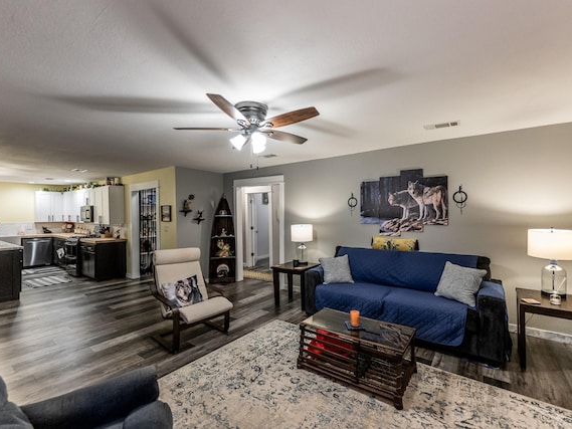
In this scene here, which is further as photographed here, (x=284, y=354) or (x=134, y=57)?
(x=284, y=354)

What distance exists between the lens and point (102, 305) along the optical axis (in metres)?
4.46

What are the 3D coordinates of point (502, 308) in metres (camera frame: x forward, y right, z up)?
(2.47, 2.01, -0.88)

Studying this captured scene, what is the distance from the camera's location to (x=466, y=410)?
1970 millimetres

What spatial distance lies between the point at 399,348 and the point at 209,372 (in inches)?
66.5

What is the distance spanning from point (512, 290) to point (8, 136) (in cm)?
617

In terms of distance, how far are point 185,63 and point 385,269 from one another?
3.22 meters

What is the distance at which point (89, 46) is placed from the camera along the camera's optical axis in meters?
1.62

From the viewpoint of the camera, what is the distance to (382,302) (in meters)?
3.07

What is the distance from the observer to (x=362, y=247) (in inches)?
169

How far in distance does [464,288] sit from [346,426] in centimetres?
187

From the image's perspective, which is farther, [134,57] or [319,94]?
[319,94]

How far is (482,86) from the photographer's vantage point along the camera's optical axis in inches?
80.6

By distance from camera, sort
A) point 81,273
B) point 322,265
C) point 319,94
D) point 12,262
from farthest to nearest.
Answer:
point 81,273 → point 12,262 → point 322,265 → point 319,94

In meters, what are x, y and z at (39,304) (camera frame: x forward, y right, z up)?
(4.55, -3.86, -1.43)

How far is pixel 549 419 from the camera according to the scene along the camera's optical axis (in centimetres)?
185

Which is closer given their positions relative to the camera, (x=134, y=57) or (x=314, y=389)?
(x=134, y=57)

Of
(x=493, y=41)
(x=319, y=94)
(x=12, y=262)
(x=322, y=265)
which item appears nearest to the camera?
(x=493, y=41)

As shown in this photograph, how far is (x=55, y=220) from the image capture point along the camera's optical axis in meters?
8.43

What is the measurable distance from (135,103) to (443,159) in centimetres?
358

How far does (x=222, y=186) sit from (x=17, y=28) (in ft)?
15.8

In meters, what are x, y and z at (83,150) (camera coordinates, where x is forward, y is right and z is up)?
(4.04, -2.83, 0.91)

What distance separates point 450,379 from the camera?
7.66 ft
